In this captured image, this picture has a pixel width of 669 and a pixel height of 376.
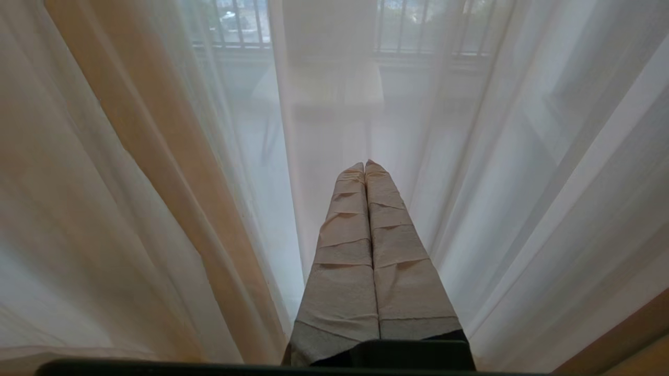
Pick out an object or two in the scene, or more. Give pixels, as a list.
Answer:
- sheers (522, 183)

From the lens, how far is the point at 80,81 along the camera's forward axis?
0.525 m

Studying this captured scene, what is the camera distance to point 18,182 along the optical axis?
524 millimetres

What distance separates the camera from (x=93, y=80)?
0.527 m
